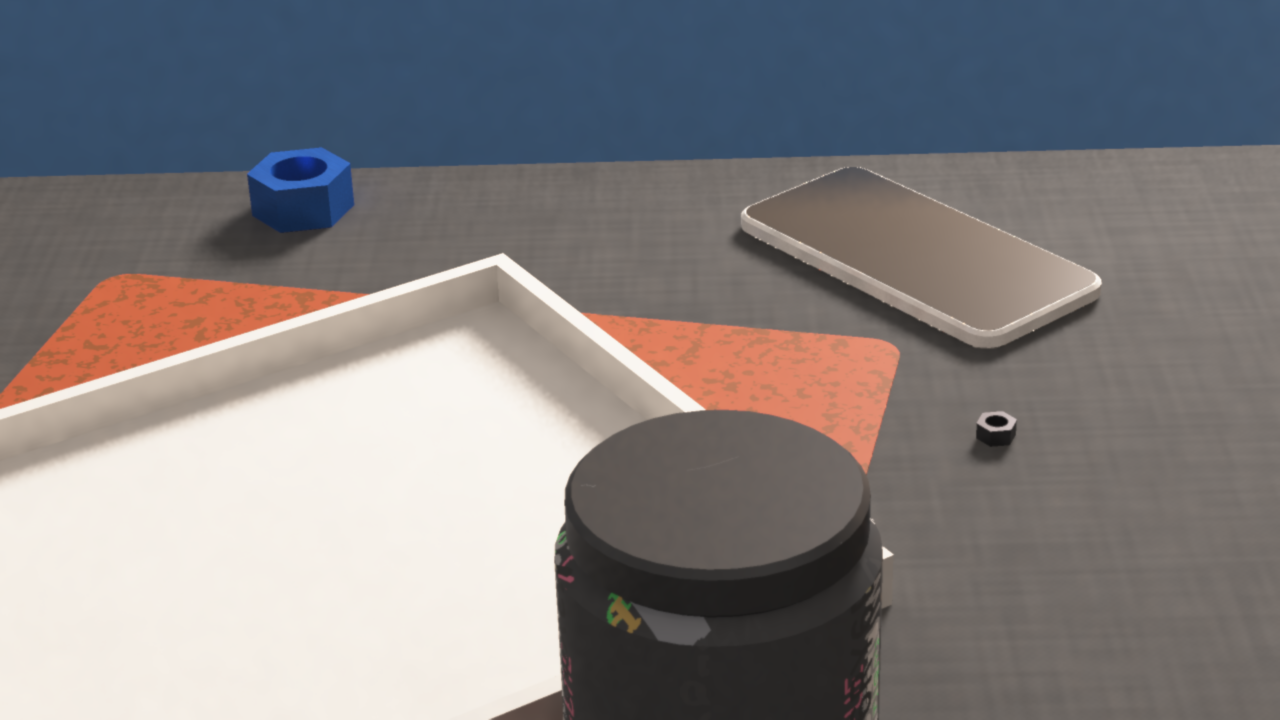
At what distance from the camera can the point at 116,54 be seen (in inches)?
54.15

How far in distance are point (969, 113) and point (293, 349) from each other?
0.575 m

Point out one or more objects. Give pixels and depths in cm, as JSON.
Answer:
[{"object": "phone", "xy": [922, 256], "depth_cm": 98.8}]

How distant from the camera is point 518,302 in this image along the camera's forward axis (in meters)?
0.961

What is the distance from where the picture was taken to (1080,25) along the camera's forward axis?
136.3cm

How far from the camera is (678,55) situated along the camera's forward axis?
4.506 ft

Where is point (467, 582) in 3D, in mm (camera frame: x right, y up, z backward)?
(-57, -74, -809)

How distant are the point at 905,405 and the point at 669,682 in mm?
298

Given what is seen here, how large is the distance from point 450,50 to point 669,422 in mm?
732

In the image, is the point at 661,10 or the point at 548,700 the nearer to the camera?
the point at 548,700

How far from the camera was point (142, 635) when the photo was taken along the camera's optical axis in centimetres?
78.9

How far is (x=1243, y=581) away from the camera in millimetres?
801

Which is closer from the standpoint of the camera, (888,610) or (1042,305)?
(888,610)

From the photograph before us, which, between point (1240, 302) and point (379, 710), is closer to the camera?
point (379, 710)

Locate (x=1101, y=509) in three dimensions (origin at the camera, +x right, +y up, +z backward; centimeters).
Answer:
(15.9, -5.2, -84.0)

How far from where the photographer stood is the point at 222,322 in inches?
38.31

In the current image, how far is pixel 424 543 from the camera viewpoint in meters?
0.830
